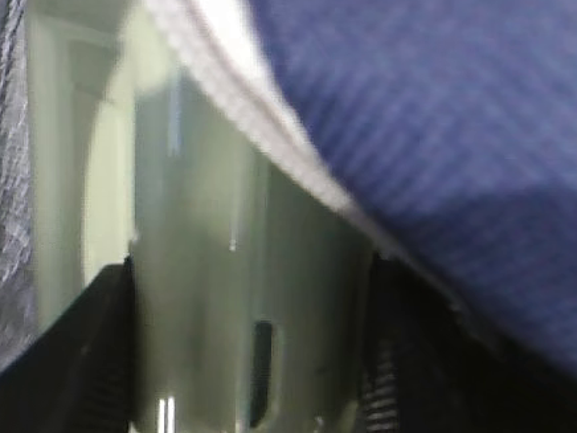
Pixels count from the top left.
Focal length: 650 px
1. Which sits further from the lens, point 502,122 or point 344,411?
point 344,411
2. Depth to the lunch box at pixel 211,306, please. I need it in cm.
9.9
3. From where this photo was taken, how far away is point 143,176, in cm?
9.8
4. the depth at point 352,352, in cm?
11.0
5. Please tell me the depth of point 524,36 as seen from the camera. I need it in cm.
6.8
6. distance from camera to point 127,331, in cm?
10.2
